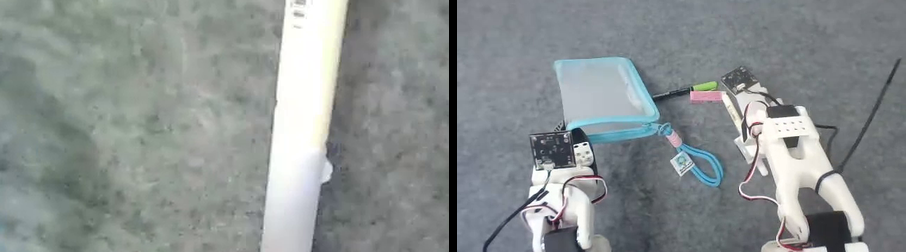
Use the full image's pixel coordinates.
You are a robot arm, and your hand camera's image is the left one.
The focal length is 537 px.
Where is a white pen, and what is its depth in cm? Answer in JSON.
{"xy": [289, 180], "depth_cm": 12.5}
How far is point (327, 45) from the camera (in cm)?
11.6
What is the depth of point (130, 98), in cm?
13.1
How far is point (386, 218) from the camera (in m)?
0.143
